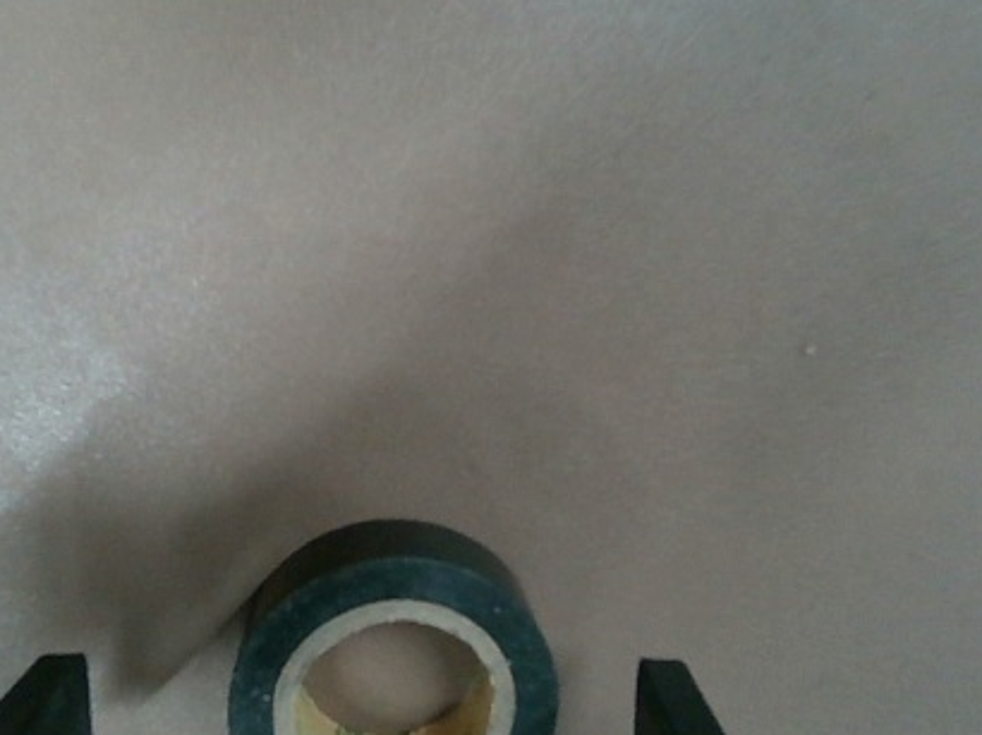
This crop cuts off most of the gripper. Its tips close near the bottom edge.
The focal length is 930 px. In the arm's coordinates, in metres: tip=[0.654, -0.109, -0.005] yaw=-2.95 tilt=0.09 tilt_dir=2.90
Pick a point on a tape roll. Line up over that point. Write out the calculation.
Tape roll: pixel (393, 688)
Where the gripper would land: (363, 720)
Error right in the image ≈ 0.005 m
Error up in the image ≈ 0.006 m
Image right, in the arm's axes = (cos(yaw), sin(yaw)) = (cos(-2.95), sin(-2.95)) = (-0.982, -0.190)
Image up, in the arm's axes = (-sin(yaw), cos(yaw)) = (0.190, -0.982)
Move = error right * image right + error up * image up = 0.005 * (-0.982, -0.190) + 0.006 * (0.190, -0.982) = (-0.004, -0.007) m
Target = tip + move = (0.654, -0.109) + (-0.004, -0.007) = (0.650, -0.116) m
Length of the move = sqrt((-0.004)^2 + (-0.007)^2) = 0.008 m
Lined up already (within 0.02 m)? 0.008 < 0.02, so yes
